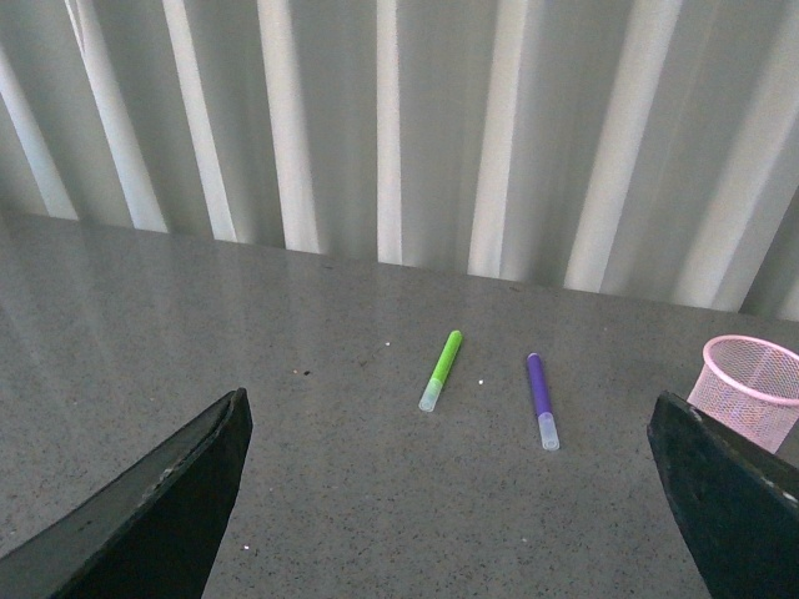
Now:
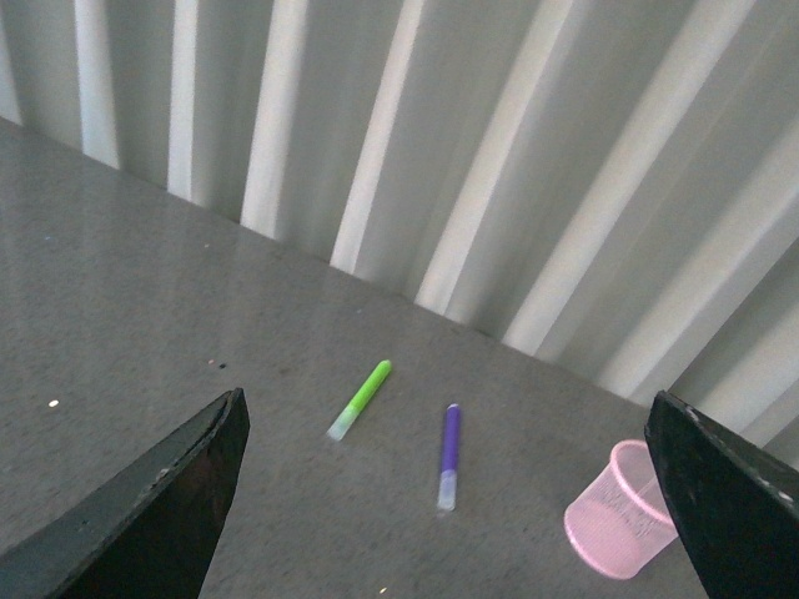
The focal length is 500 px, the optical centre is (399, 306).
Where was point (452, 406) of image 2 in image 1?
[531, 356]
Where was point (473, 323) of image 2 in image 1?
[530, 277]
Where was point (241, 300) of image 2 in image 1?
[306, 313]
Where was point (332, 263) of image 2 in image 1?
[380, 259]
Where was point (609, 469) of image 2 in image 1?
[708, 370]
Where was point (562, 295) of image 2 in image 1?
[610, 222]
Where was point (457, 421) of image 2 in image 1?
[540, 368]
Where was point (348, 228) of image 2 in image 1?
[386, 222]
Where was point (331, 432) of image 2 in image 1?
[422, 406]
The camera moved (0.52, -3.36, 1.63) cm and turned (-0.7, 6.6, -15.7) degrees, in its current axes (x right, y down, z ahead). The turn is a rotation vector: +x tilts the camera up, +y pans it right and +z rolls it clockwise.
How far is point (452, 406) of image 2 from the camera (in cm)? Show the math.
Same point in image 1: (531, 356)
Lens distortion: small
Corrected for the turn = (531, 356) rotated by (0.7, -6.6, 15.7) degrees = (454, 374)
Disparity in y = 374 - 406 = -32 px
Pixels from centre = 374 - 306 = 68 px
Depth = (focal length · move down - pixels from centre · move ahead) / disparity = (500 · (-3.36) - 68 · 1.63) / (-32) = (-1680 - 110.84) / (-32) = -1790.84 / (-32) = 56.0 cm
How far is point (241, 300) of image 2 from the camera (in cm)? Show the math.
Same point in image 1: (306, 313)
Lens distortion: small
Corrected for the turn = (306, 313) rotated by (0.7, -6.6, 15.7) degrees = (248, 273)
Disparity in y = 273 - 300 = -27 px
Pixels from centre = 273 - 306 = -33 px
Depth = (focal length · move down - pixels from centre · move ahead) / disparity = (500 · (-3.36) - (-33) · 1.63) / (-27) = (-1680 - (-53.79)) / (-27) = -1626.21 / (-27) = 60.2 cm
